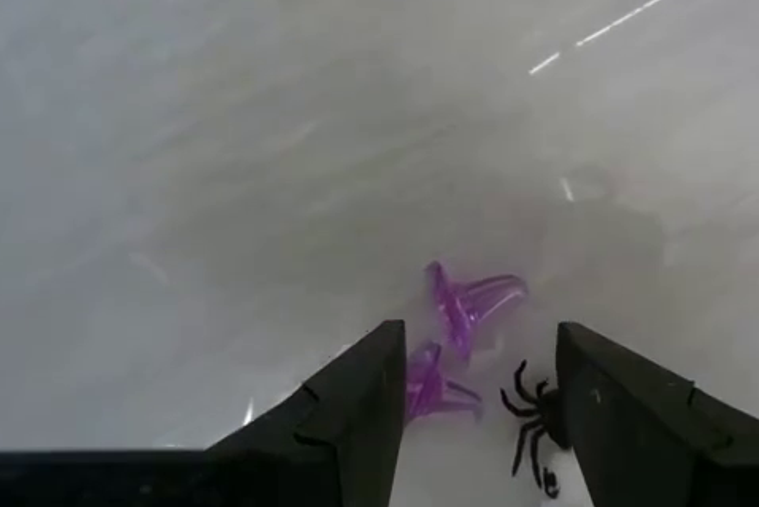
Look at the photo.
- Check whether the end effector's approach axis comes within 10 millimeters of the black plastic spider seen at (547, 401). Answer in JSON.
- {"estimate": false}
